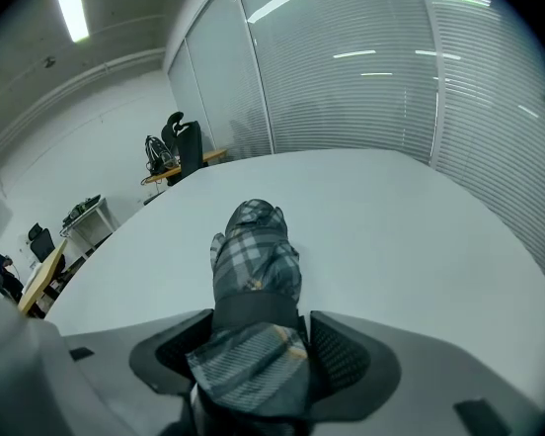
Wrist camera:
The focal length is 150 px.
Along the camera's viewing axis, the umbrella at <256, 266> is 9 cm out.
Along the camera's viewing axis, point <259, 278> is 9 cm out.
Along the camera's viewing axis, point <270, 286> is 9 cm out.
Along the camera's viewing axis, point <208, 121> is 152 cm out.
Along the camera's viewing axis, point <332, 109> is 72 cm out.
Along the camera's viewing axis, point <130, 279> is 16 cm out.
